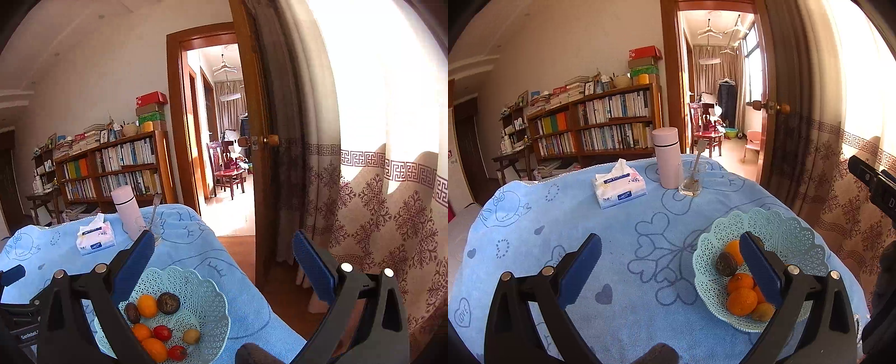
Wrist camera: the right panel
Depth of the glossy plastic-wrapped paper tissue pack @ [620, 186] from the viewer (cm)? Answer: 41.2 centimeters
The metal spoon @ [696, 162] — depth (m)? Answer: 0.456 meters
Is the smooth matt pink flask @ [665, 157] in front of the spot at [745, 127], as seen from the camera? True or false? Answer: true
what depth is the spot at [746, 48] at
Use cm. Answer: 294.6 centimeters
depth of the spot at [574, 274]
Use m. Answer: 0.070 meters
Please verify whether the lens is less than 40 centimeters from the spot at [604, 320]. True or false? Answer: true
